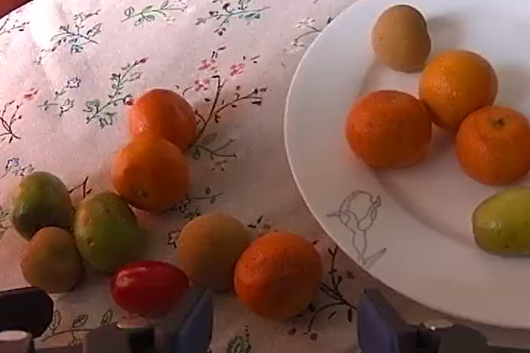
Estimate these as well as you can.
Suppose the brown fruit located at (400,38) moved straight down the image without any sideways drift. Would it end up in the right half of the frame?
Yes

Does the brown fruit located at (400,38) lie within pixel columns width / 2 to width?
Yes

